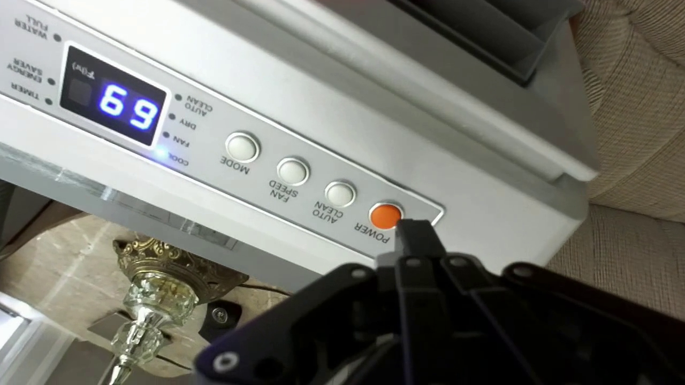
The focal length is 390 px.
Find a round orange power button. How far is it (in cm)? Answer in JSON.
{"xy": [385, 215], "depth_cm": 19.7}
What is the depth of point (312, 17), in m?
0.157
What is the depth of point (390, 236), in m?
0.206
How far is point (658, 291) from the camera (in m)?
0.626
